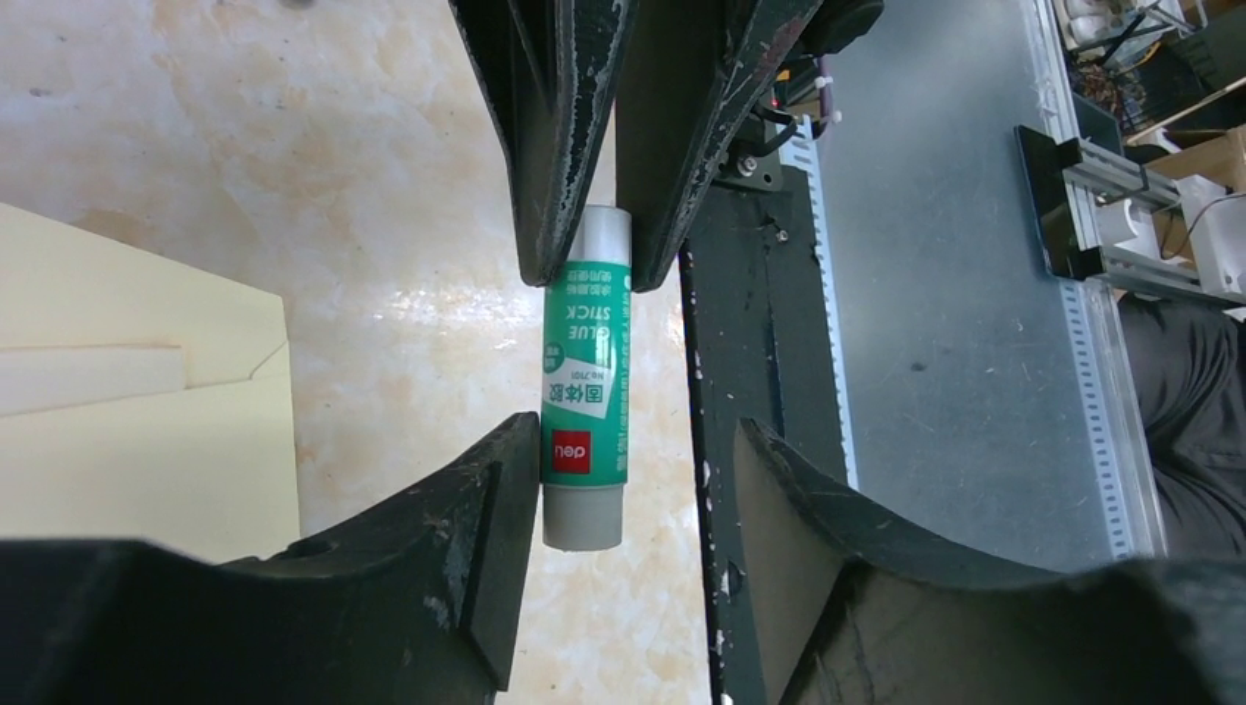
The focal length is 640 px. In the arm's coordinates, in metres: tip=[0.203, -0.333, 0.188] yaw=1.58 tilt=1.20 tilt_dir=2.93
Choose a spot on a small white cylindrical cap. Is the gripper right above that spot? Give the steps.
Small white cylindrical cap: at (582, 513)
Spot straight below the gripper: (455, 481)
Error right in the image ≈ -0.015 m (measured in the arm's xy plane; from this camera angle, the point appears right of the landing spot)
Error up in the image ≈ -0.018 m
Image right, in the arm's axes = (cos(yaw), sin(yaw)) = (cos(1.58), sin(1.58)) = (-0.009, 1.000)
Image up, in the arm's axes = (-sin(yaw), cos(yaw)) = (-1.000, -0.009)
Move = error right × image right + error up × image up = -0.015 × (-0.009, 1.000) + (-0.018) × (-1.000, -0.009) = (0.018, -0.015) m
Target = tip + move = (0.203, -0.333) + (0.018, -0.015) = (0.221, -0.348) m
Distance to move = √(0.018² + (-0.015)²) = 0.023 m
Lined up (within 0.02 m)? 0.023 ≥ 0.02, so no
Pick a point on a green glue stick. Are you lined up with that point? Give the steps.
Green glue stick: at (589, 293)
Spot straight below the gripper: (455, 481)
Error right in the image ≈ -0.020 m (measured in the arm's xy plane; from this camera angle, the point appears right of the landing spot)
Error up in the image ≈ 0.026 m
Image right, in the arm's axes = (cos(yaw), sin(yaw)) = (cos(1.58), sin(1.58)) = (-0.009, 1.000)
Image up, in the arm's axes = (-sin(yaw), cos(yaw)) = (-1.000, -0.009)
Move = error right × image right + error up × image up = -0.020 × (-0.009, 1.000) + 0.026 × (-1.000, -0.009) = (-0.026, -0.020) m
Target = tip + move = (0.203, -0.333) + (-0.026, -0.020) = (0.177, -0.353) m
Distance to move = √((-0.026)² + (-0.020)²) = 0.033 m
Lined up (within 0.02 m)? 0.033 ≥ 0.02, so no
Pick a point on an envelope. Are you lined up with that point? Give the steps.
Envelope: at (157, 463)
Spot straight below the gripper: (455, 481)
Error right in the image ≈ -0.116 m
Error up in the image ≈ 0.002 m
Image right, in the arm's axes = (cos(yaw), sin(yaw)) = (cos(1.58), sin(1.58)) = (-0.009, 1.000)
Image up, in the arm's axes = (-sin(yaw), cos(yaw)) = (-1.000, -0.009)
Move = error right × image right + error up × image up = -0.116 × (-0.009, 1.000) + 0.002 × (-1.000, -0.009) = (-0.001, -0.116) m
Target = tip + move = (0.203, -0.333) + (-0.001, -0.116) = (0.202, -0.449) m
Distance to move = √((-0.001)² + (-0.116)²) = 0.116 m
Lined up (within 0.02 m)? 0.116 ≥ 0.02, so no
